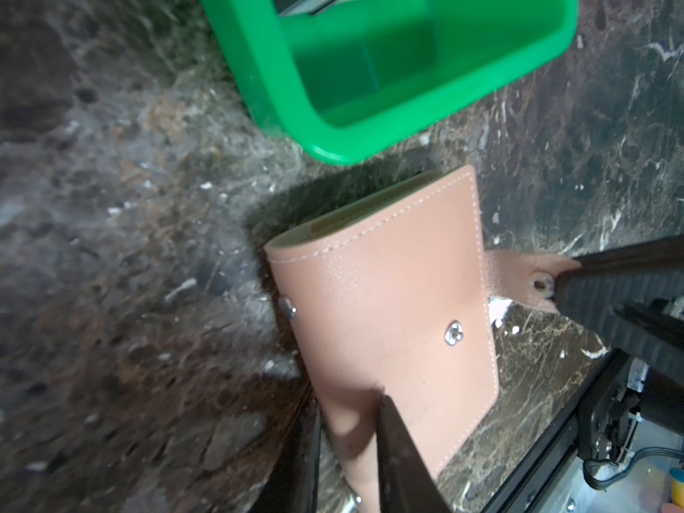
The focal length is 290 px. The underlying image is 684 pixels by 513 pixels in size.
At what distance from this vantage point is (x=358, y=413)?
0.292 ft

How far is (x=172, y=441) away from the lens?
0.259 ft

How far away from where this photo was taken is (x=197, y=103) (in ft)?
0.230

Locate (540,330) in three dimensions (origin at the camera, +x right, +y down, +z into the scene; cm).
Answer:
(12.5, 4.3, 18.1)

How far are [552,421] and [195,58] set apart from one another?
283 millimetres

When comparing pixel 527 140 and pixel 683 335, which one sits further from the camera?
pixel 527 140

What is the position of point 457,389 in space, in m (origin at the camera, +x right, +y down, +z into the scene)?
(0.046, 0.049, 0.116)

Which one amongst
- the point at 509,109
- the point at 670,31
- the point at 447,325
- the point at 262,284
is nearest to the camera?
the point at 262,284

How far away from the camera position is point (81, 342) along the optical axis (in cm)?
6.6

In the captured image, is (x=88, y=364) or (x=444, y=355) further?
(x=444, y=355)

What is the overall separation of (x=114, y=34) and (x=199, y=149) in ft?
0.084

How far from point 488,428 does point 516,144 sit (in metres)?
0.145

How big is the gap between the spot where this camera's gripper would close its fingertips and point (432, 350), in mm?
37

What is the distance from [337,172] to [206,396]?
0.072m

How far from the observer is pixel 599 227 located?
0.207 m

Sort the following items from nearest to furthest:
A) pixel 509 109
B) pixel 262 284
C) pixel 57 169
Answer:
pixel 57 169 < pixel 262 284 < pixel 509 109

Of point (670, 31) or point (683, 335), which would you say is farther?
point (670, 31)

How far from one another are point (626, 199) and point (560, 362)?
0.139m

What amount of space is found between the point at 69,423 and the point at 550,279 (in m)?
0.145

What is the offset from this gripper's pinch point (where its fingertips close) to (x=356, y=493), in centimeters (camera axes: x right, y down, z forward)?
(0.5, 2.8, 0.5)

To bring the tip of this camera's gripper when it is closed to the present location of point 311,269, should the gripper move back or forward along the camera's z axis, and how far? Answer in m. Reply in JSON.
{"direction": "back", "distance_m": 0.023}

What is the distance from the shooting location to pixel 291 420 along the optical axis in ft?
0.315

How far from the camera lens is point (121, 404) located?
72 millimetres

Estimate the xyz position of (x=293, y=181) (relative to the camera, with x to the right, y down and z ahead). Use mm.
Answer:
(-14, -21, 85)

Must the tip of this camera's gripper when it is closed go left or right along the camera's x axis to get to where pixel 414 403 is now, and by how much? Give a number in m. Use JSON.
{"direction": "right", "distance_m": 0.025}

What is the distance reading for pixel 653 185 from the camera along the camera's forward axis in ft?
0.843

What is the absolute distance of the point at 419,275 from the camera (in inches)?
3.67
